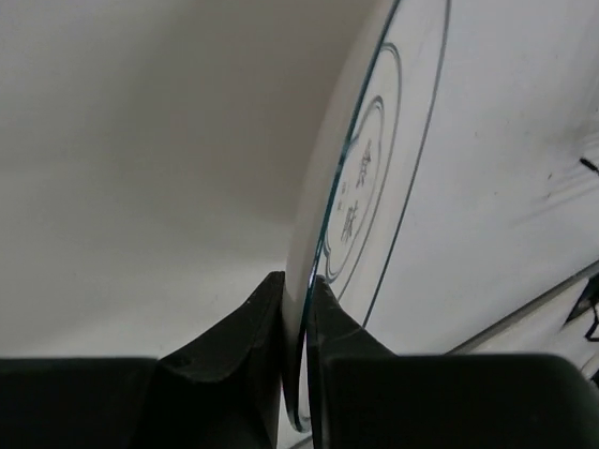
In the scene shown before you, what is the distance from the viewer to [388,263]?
0.958ft

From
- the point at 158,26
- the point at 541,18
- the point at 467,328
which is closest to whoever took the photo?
the point at 158,26

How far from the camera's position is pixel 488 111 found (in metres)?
0.26

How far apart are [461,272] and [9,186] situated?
0.33 metres

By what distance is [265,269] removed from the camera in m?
0.23

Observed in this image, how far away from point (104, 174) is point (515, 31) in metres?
0.22

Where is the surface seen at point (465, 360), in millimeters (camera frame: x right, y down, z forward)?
(13, 11, 33)

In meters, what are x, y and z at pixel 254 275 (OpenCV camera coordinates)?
(-0.024, 0.028, 0.229)

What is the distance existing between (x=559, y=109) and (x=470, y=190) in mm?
87

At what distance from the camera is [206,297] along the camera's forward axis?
0.22 m

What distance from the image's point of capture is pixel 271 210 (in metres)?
0.20

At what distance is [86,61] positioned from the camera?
13.4cm

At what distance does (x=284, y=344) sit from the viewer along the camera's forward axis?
0.372ft

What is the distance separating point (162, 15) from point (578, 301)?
26.87 inches

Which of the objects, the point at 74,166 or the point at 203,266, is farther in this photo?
the point at 203,266

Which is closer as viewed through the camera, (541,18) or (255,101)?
(255,101)

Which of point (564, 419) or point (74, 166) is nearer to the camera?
point (564, 419)

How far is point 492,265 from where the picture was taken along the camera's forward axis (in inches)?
15.25

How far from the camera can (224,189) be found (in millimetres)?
183

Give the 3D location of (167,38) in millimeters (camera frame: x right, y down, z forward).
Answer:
(-43, -61, 140)

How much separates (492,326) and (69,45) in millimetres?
508

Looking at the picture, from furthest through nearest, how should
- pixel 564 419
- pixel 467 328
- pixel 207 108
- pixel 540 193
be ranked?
pixel 467 328 > pixel 540 193 > pixel 207 108 > pixel 564 419

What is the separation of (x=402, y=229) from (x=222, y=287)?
4.98 inches
